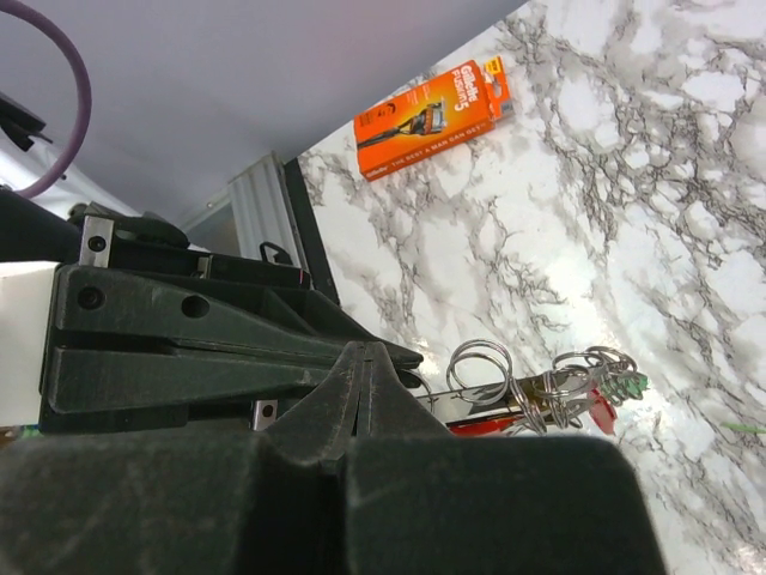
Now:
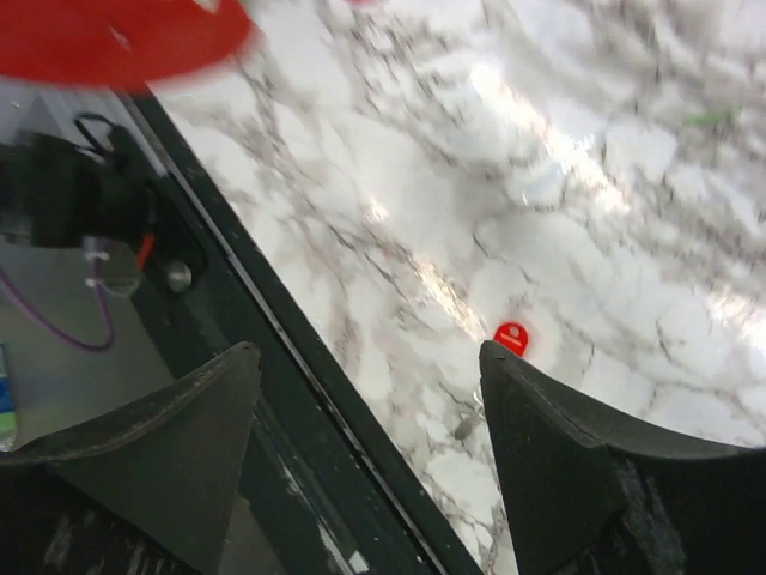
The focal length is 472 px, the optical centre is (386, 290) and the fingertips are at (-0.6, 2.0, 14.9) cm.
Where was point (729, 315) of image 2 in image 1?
out of view
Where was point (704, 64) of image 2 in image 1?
[743, 388]
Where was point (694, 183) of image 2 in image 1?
[722, 471]
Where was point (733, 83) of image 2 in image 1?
[761, 410]
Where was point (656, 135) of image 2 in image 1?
[700, 424]
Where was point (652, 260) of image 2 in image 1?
[680, 519]
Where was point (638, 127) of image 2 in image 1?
[687, 413]
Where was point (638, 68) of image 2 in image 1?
[695, 372]
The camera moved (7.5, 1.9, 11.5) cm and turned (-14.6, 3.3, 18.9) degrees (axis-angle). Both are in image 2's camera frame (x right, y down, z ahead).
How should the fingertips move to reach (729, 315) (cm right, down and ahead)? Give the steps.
Same point in image 1: out of view, so can't triangulate
Depth by eye ≈ 26.2 cm
Right of the camera ≈ 19.4 cm
Down from the camera ≈ 1.4 cm
Offset = (right, down, depth) - fingertips = (19.4, 1.4, 26.2) - (-0.6, 2.0, 14.9) = (20.0, -0.6, 11.3) cm
Is that point where the fingertips would close? no
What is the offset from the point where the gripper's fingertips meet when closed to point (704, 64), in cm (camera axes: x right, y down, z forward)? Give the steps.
Same point in image 1: (743, 388)
Lens distortion: small
Without the rotation = (743, 388) rotated by (14.6, -3.3, -18.9) degrees = (698, 155)
Shift in y = 155 - 64 = 91 px
Pixels from centre = 155 - 290 = -135 px
Depth = (focal length * move down - pixels from centre * move ahead) / shift = (472 * 1.9 - (-135) * 11.5) / 91 = (896.8 - (-1552.5)) / 91 = 2449.3 / 91 = 26.9 cm
Right of the camera ≈ 18.4 cm
Down from the camera ≈ -13.1 cm
Offset = (right, down, depth) - fingertips = (18.4, -13.1, 26.9) - (-0.6, 2.0, 14.9) = (19.0, -15.1, 12.0) cm
Is that point where the fingertips would close? no
